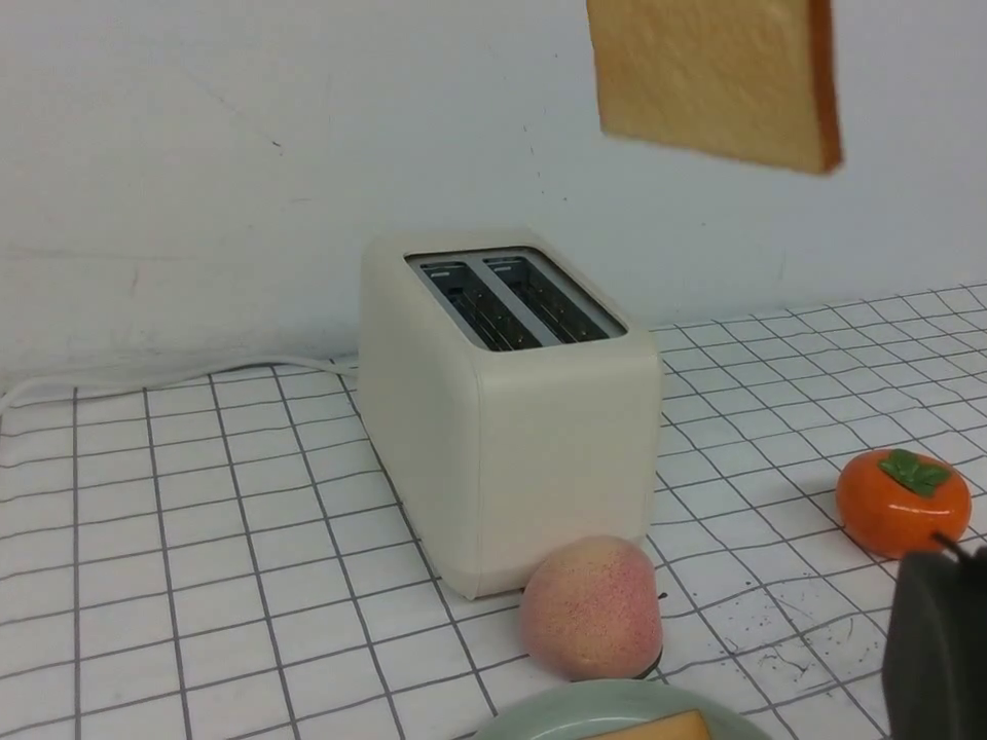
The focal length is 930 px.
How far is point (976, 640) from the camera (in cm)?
9.4
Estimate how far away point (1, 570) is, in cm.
53.2
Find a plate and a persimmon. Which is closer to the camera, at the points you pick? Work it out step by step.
Plate: pixel (584, 710), depth ≈ 47.9 cm
Persimmon: pixel (904, 494), depth ≈ 61.1 cm
Depths: 47.9 < 61.1
Closer: plate
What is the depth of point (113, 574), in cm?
54.1
